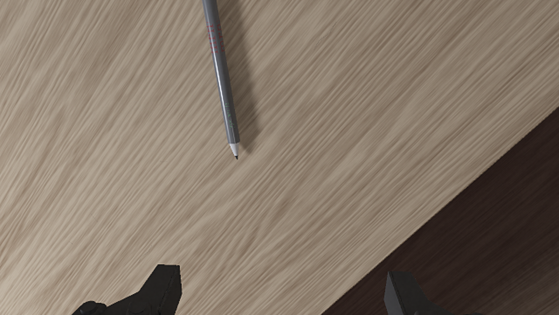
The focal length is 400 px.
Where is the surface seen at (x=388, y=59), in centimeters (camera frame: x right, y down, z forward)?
(5.7, -5.1, 20.7)

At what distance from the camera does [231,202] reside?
24.4 cm

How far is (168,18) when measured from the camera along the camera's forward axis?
20.3cm

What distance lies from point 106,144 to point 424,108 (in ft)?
0.595

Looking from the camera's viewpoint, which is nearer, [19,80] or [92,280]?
[19,80]

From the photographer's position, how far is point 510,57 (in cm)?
20.5

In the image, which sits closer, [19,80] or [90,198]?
[19,80]

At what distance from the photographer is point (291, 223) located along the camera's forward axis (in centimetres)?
24.8

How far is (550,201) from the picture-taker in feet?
1.995

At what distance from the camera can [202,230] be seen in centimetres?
25.2

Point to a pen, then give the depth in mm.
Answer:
[222, 73], 206 mm

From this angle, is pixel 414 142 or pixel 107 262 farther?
pixel 107 262

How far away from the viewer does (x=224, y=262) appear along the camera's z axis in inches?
10.29

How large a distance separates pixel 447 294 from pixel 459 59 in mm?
564

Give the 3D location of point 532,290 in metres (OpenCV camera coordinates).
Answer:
(0.346, 0.182, 0.544)

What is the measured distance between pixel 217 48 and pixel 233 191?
8.5 cm

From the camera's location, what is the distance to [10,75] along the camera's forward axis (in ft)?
0.713

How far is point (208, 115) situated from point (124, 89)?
47mm
